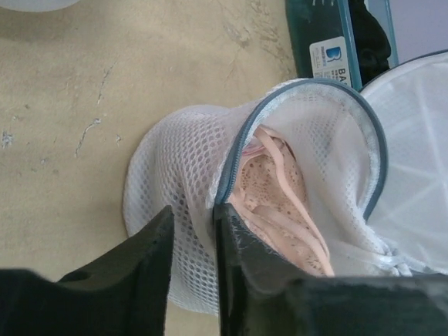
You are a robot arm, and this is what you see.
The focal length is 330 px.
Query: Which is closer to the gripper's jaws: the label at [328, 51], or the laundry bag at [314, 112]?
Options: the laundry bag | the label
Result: the laundry bag
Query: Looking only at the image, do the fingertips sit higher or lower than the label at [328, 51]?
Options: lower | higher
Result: lower
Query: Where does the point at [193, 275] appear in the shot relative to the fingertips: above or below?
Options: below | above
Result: below
